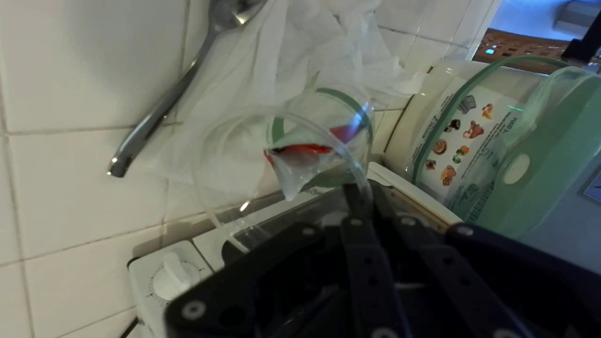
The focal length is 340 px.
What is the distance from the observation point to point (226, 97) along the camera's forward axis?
305 millimetres

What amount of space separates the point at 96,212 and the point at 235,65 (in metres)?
0.170

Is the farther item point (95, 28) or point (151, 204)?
point (151, 204)

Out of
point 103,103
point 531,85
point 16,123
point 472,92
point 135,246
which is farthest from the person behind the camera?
point 472,92

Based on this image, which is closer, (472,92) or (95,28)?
(95,28)

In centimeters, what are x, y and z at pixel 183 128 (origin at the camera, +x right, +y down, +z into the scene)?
(-10.2, -3.6, 29.7)

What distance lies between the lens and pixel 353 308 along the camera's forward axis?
78 millimetres

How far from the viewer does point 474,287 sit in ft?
0.284

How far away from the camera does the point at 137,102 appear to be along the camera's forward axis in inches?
10.31

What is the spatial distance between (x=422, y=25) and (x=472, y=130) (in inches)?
6.39

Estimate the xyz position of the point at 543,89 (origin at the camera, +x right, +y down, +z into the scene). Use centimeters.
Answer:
(30.8, -10.2, 44.0)

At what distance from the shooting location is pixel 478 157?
477 millimetres

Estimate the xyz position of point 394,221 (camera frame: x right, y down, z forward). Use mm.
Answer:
(35, 20, 129)

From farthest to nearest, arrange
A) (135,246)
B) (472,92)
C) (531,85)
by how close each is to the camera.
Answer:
1. (472,92)
2. (531,85)
3. (135,246)

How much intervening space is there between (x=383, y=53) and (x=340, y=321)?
16.23 inches

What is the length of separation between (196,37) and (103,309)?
0.285 metres

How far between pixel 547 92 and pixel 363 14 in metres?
0.271

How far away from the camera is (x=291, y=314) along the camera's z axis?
4.46 inches

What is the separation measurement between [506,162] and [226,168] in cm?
36.3

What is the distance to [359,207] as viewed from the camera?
143mm

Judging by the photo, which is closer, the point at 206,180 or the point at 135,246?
the point at 206,180

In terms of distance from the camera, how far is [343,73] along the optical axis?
36.9 cm

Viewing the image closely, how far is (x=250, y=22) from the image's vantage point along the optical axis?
0.903 ft
